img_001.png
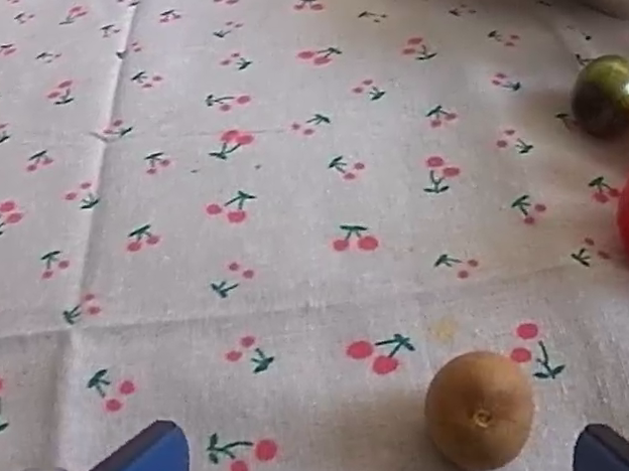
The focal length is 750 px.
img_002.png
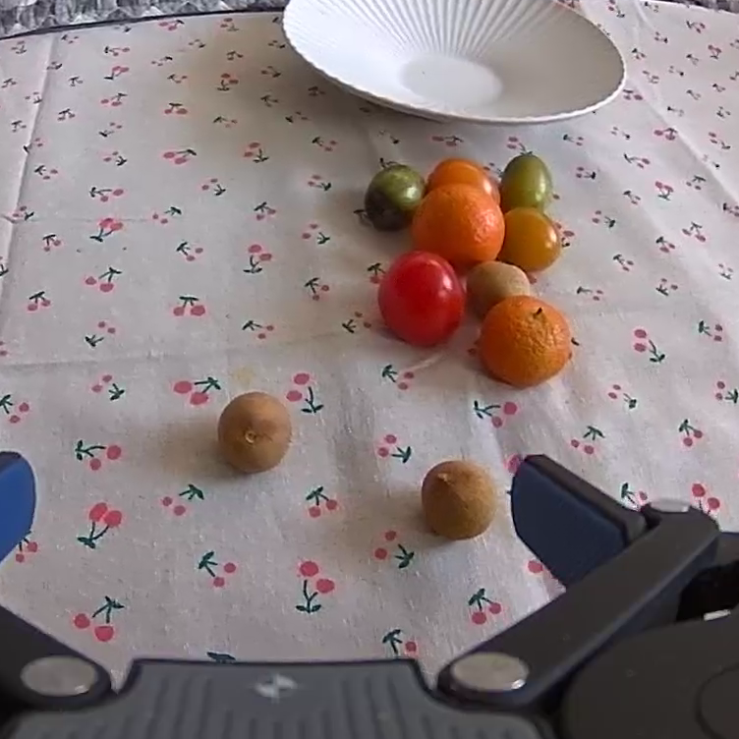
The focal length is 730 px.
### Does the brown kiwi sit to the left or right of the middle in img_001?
Right

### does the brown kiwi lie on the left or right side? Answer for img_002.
Left

